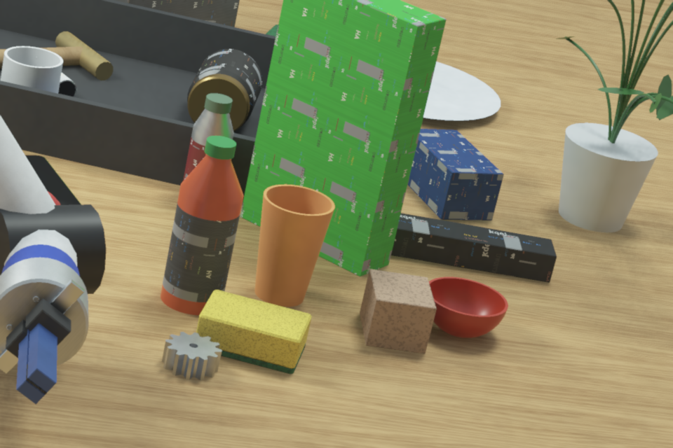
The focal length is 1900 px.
The bottle near (203,230) sits 1.9 m from the camera.
The z-distance from the camera to the spot at (52,44) is 2.6 m.
The range from the camera to the spot at (517,170) is 2.5 m.
Seen from the camera, the box near (346,117) lies at a depth of 2.1 m.
From the viewpoint of this photo, the bowl near (466,306) is 2.1 m away.
Comparing the spot at (272,218) and the spot at (587,267), the more distant object is the spot at (587,267).
Of the spot at (327,217) and the spot at (492,158), the one sitting further away is the spot at (492,158).
